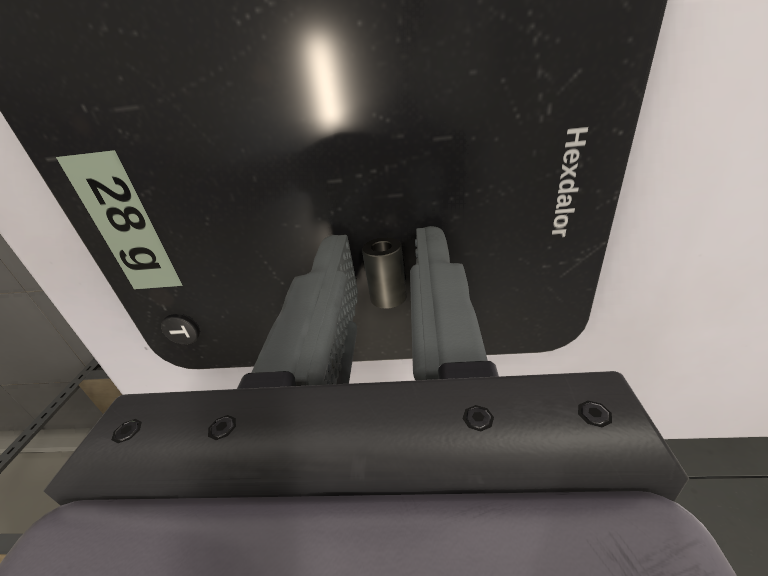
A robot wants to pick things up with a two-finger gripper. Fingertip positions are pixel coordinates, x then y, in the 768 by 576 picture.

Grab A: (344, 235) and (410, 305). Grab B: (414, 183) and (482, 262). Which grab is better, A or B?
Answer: A

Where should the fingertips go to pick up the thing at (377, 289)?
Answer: [[341, 271], [431, 263]]

